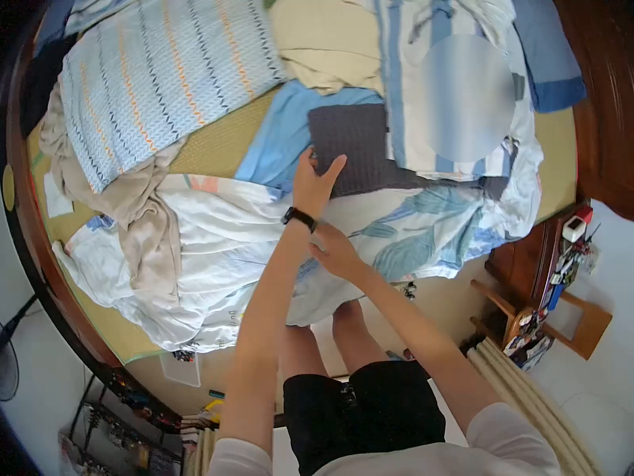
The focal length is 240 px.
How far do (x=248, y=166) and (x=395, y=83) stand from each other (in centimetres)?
32.4

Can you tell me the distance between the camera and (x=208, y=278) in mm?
485

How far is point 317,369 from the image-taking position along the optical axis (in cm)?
54.3

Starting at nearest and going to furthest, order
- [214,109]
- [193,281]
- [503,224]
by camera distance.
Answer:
[214,109], [193,281], [503,224]

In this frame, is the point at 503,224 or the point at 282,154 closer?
the point at 282,154

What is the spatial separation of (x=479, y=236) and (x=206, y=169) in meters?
0.699

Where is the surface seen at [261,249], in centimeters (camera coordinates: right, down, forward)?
(-11.3, 2.3, 48.9)

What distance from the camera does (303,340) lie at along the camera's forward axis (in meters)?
0.595

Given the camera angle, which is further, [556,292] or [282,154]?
[556,292]

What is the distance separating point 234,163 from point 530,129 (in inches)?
31.47

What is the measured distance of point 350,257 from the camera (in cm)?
41.8

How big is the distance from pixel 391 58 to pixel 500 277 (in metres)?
1.316

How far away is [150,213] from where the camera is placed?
0.425m

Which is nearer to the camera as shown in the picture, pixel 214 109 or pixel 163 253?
pixel 214 109

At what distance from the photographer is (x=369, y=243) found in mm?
539

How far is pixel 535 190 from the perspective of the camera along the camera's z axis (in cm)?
53.0

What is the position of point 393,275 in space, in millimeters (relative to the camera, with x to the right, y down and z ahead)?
(181, 89, 557)

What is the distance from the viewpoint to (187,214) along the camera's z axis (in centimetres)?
44.8

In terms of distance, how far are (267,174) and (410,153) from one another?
26.9 centimetres

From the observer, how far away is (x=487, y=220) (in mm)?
550

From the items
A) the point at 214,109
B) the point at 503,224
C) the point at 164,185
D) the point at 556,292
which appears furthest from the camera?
the point at 556,292

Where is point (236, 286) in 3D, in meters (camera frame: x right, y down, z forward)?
(-0.177, 0.105, 0.504)

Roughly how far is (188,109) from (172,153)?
0.324 feet
